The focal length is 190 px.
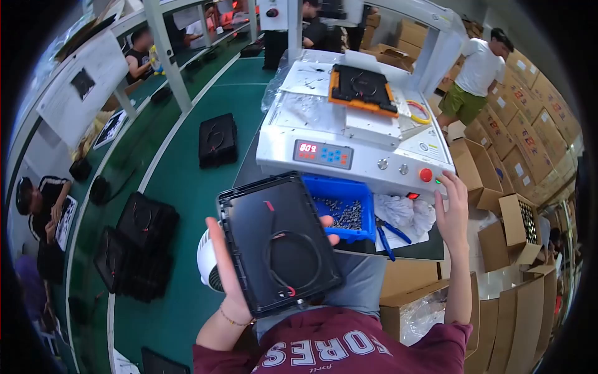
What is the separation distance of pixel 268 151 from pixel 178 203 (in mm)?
317

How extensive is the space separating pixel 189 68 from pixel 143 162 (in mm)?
922

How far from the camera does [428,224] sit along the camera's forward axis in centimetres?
40.1

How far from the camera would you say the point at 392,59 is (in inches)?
66.51

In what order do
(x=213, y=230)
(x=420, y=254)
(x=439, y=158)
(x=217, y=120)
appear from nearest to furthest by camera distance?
(x=213, y=230) → (x=439, y=158) → (x=420, y=254) → (x=217, y=120)

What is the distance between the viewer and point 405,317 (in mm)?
570

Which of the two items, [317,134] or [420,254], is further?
[420,254]

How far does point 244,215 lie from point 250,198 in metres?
0.024

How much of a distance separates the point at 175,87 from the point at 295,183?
0.713 metres

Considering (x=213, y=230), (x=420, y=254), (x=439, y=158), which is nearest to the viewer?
(x=213, y=230)

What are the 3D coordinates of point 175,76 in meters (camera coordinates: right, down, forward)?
(-0.465, -0.458, 0.496)

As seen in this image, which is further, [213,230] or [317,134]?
[317,134]

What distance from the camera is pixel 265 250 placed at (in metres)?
0.212

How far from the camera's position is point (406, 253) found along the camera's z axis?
42.8 centimetres

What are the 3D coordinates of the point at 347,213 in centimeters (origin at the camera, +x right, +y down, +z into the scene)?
(11.8, 3.6, 44.7)

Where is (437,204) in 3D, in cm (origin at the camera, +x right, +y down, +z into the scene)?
(27.4, 1.3, 30.4)

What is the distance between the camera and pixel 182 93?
59.4cm

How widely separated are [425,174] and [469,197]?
5.023 ft

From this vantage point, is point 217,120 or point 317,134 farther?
point 217,120

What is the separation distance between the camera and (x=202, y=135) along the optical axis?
1.769 ft

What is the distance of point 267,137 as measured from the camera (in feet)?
1.213

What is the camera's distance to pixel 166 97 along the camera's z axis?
2.538 ft

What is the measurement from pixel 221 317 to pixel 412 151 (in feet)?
1.560
